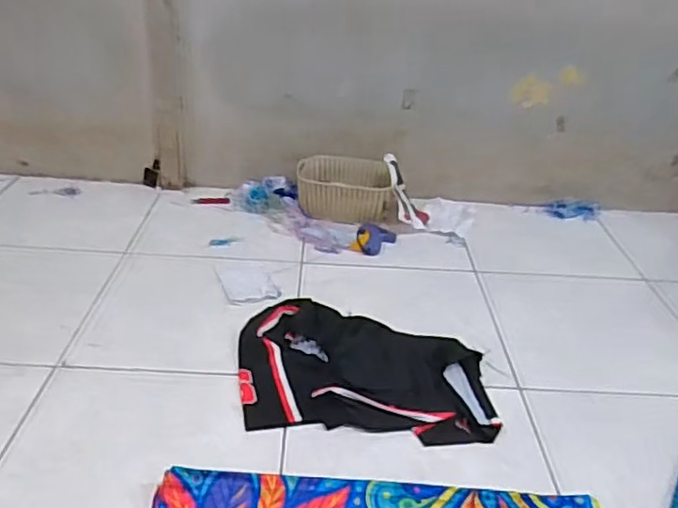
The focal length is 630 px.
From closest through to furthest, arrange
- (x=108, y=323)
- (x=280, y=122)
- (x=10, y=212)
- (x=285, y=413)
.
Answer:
(x=285, y=413), (x=108, y=323), (x=10, y=212), (x=280, y=122)

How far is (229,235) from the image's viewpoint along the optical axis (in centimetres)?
154.0

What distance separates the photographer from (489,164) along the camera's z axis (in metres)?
1.802

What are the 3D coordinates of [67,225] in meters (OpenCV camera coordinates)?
(-0.673, -0.070, 1.548)

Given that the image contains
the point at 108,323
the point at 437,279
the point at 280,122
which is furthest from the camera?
the point at 280,122

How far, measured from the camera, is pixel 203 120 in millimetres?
1735

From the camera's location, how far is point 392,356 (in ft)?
3.707

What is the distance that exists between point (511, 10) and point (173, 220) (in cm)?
104.0

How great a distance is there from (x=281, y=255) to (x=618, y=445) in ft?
2.612

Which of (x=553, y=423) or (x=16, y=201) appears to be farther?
(x=16, y=201)

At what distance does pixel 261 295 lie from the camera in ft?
4.207

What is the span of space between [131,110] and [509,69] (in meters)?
1.116

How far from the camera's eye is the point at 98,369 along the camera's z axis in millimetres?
1076

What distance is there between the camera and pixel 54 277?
1355 mm

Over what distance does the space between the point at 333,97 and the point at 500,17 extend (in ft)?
1.600

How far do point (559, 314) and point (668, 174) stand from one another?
2.868ft

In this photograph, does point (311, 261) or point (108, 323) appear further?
point (311, 261)

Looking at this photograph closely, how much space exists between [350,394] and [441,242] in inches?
25.91

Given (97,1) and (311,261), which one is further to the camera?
(97,1)

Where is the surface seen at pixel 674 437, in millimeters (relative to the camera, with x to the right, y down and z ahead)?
(546, 298, 1019)

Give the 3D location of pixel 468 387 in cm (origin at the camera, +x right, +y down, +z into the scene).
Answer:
(22.2, 22.9, 107.4)

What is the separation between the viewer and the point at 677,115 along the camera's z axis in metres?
1.886

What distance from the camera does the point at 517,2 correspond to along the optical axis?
1.635 meters
